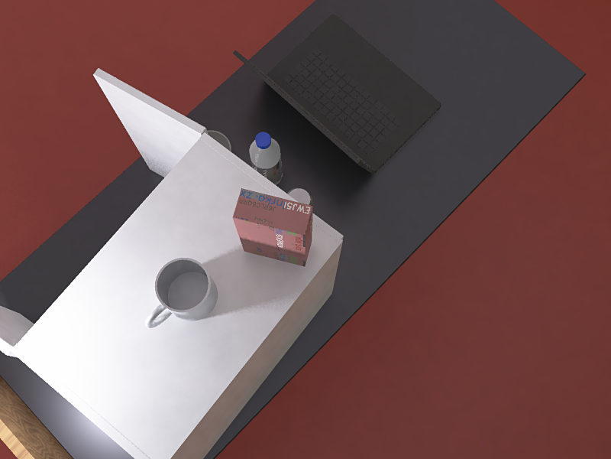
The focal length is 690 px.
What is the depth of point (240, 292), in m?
1.007
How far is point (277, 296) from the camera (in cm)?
100.6
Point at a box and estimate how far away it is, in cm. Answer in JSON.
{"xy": [273, 226], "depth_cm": 85.4}
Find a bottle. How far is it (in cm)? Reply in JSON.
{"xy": [266, 157], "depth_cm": 135.7}
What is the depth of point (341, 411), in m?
2.274
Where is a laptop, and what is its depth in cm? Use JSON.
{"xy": [350, 92], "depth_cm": 154.8}
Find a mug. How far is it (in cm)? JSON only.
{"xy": [183, 292], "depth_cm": 100.3}
